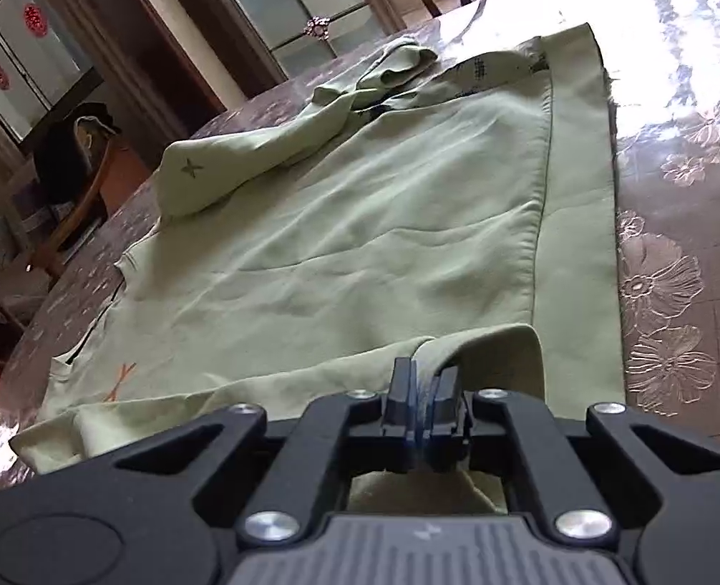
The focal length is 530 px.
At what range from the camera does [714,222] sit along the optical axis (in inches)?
8.63

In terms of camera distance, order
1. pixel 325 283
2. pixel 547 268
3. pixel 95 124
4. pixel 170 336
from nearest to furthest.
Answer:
pixel 547 268 < pixel 325 283 < pixel 170 336 < pixel 95 124

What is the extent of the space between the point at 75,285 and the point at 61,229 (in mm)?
2001

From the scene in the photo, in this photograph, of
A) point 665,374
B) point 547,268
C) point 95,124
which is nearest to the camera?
point 665,374

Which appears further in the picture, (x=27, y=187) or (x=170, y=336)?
(x=27, y=187)

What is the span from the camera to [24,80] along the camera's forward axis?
360.2 centimetres

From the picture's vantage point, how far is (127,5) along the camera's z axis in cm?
240.8

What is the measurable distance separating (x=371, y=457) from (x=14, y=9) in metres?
4.551

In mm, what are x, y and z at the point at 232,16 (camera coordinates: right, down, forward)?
(-742, -1479, 2571)

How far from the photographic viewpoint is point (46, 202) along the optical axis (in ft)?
9.921

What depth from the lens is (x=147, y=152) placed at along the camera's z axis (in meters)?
2.982

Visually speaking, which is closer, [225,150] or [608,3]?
[608,3]

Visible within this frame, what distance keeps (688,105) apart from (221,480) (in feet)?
1.145

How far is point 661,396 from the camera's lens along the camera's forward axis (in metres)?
0.184

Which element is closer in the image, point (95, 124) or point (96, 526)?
point (96, 526)

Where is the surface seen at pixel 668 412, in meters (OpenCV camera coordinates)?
(0.118, 0.049, 0.178)

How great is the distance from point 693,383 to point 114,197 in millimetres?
2917

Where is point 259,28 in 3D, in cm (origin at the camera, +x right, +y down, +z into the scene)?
(-60.1, -145.2, 268.0)

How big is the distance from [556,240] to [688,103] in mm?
149

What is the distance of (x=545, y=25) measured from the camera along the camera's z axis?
1.594 ft

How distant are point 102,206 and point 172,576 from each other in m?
2.930

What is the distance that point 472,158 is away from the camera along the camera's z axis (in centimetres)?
35.0

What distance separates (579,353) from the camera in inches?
8.42
